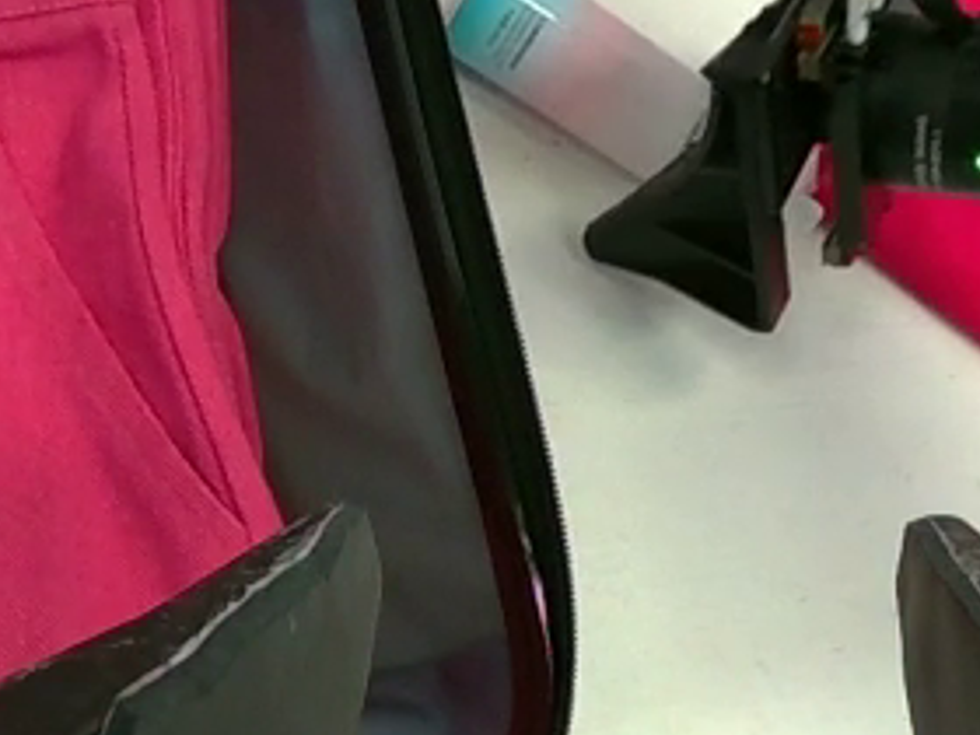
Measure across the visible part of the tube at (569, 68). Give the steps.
Physical size ≈ 4.6 cm
Opposite edges: (535, 116), (611, 11)
Apparent size = √((611 - 535)² + (116 - 11)²) = 130 px
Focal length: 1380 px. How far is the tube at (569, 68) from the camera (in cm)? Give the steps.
Distance from the camera = focal length · physical size / apparent size = 1380 · 4.6 / 130 = 48.8 cm
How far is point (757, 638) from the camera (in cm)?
48.2
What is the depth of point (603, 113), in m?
0.492
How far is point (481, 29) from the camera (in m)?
0.473
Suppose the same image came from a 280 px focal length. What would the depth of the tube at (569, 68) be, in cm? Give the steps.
Distance from the camera = focal length · physical size / apparent size = 280 · 4.6 / 130 = 9.9 cm
